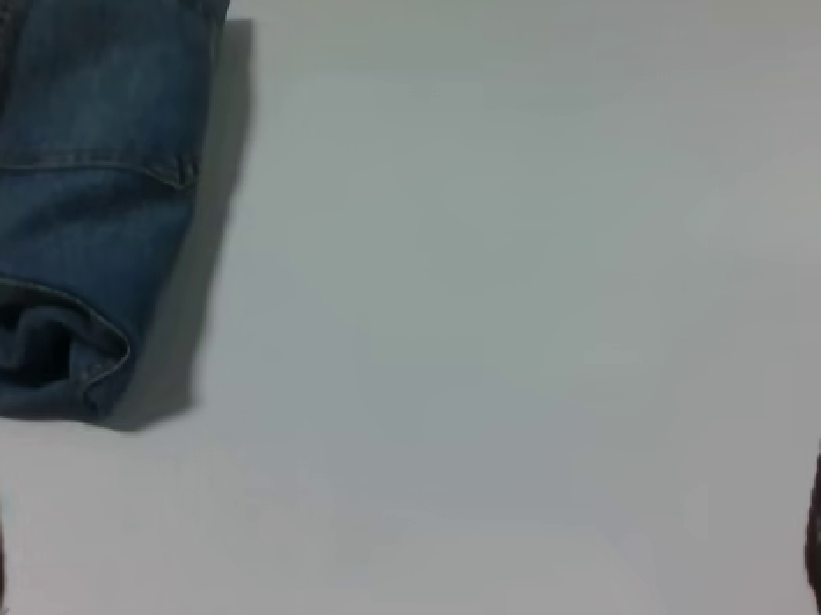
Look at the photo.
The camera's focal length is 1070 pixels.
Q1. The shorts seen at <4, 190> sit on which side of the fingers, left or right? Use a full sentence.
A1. Relative to the gripper, the shorts are on the left.

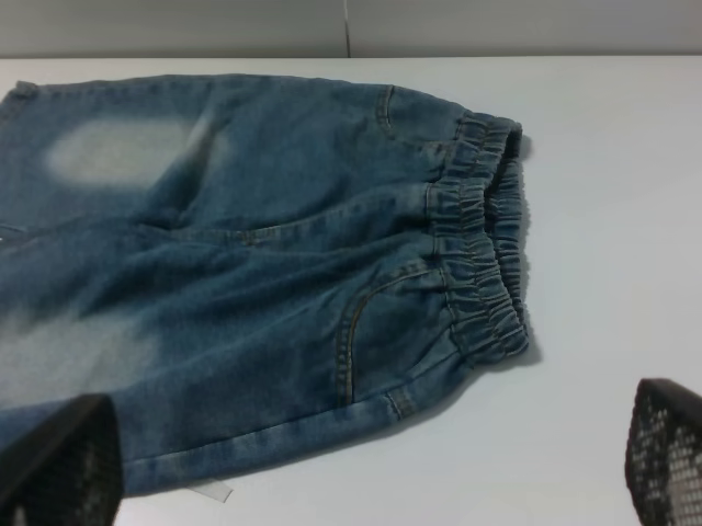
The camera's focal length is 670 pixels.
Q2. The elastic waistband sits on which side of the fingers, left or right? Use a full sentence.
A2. Relative to the gripper, the elastic waistband is on the right.

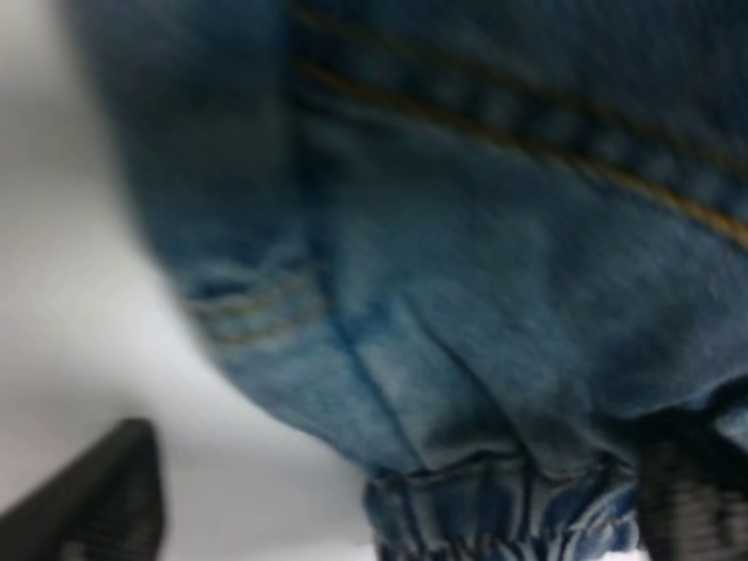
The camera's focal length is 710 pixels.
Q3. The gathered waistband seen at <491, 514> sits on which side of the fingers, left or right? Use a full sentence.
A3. Relative to the gripper, the gathered waistband seen at <491, 514> is on the right.

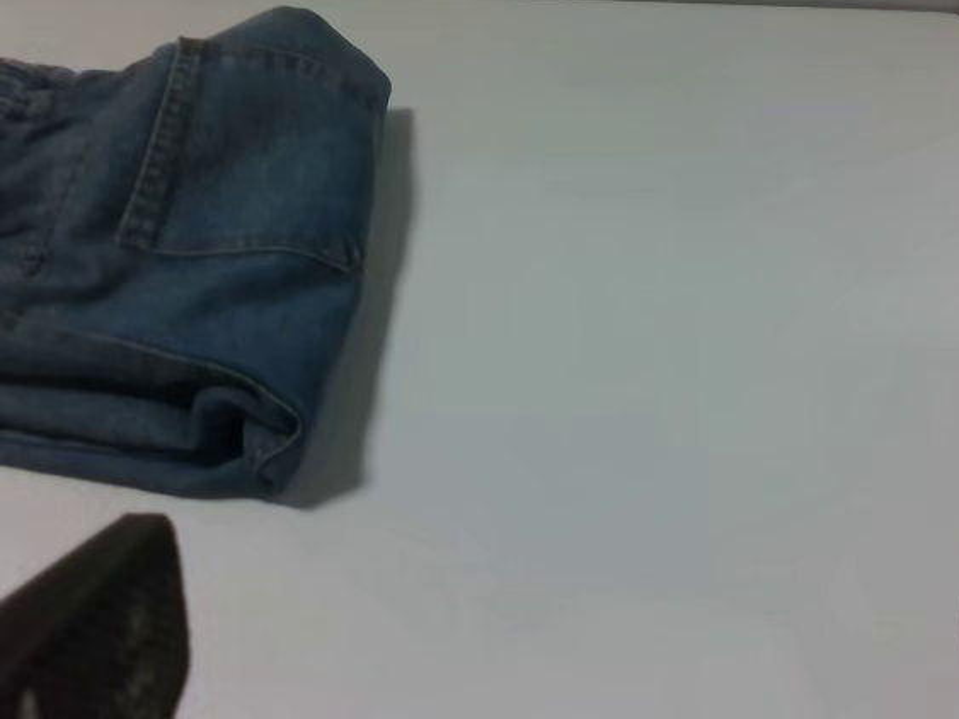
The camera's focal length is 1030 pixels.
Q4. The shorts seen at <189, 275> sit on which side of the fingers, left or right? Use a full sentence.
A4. Relative to the gripper, the shorts are on the left.

